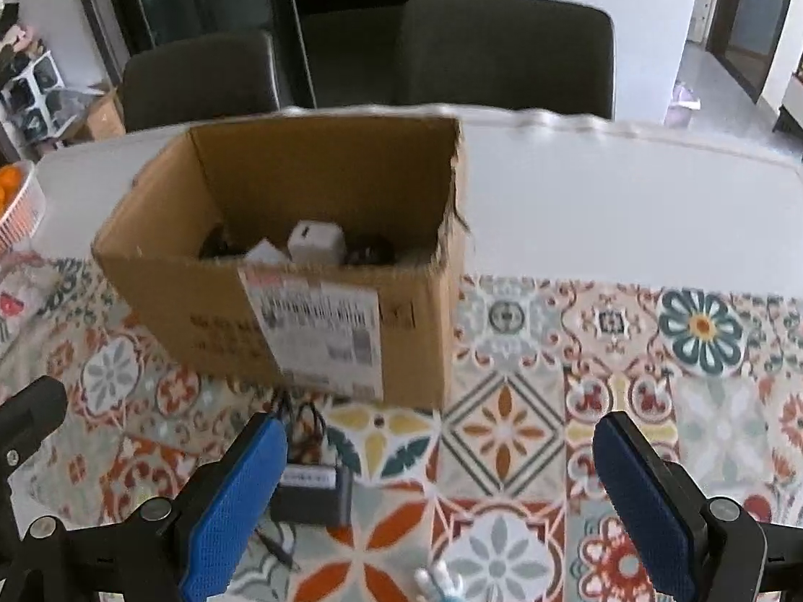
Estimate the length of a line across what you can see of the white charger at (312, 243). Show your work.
Actual size ≈ 4.9 cm
Endpoints: (287, 243), (344, 243)
Size in the image = 344 - 287 = 57 px
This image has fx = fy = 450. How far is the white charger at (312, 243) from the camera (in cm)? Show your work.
Distance = focal length * actual size / size in the image = 450 * 4.9 / 57 = 38.7 cm
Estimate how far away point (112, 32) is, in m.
1.18
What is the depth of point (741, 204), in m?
0.45
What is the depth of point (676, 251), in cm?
40.9
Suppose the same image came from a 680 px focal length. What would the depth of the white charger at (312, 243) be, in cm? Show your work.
Distance = focal length * actual size / size in the image = 680 * 4.9 / 57 = 58.5 cm
